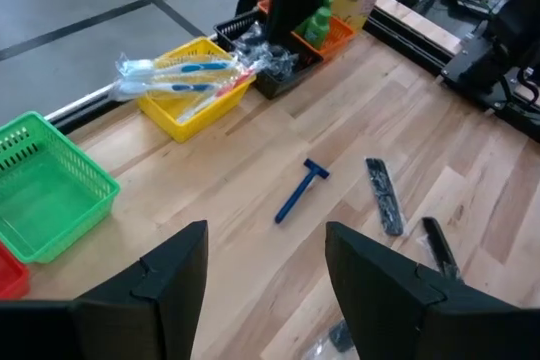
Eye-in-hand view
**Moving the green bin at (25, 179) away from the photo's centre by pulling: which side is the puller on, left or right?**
left

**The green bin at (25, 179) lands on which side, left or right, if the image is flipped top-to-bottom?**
left

